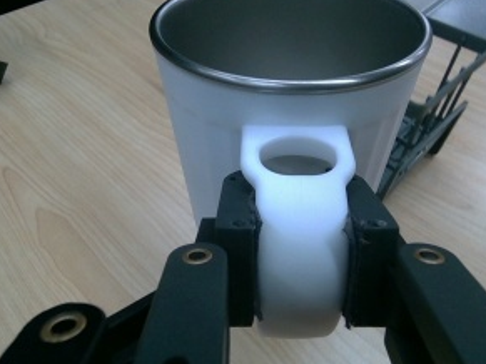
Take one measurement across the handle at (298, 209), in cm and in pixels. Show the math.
Real size ≈ 5.1 cm
Opposite edges: (298, 127), (298, 336)
Size in pixels = 336 - 127 = 209 px
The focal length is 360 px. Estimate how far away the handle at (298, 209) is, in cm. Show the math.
Distance = focal length × real size / size in pixels = 360 × 5.1 / 209 = 8.8 cm
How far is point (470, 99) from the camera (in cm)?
35.2
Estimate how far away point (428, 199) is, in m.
0.275
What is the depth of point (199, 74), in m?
0.091
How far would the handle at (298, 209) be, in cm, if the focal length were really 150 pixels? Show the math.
Distance = focal length × real size / size in pixels = 150 × 5.1 / 209 = 3.7 cm
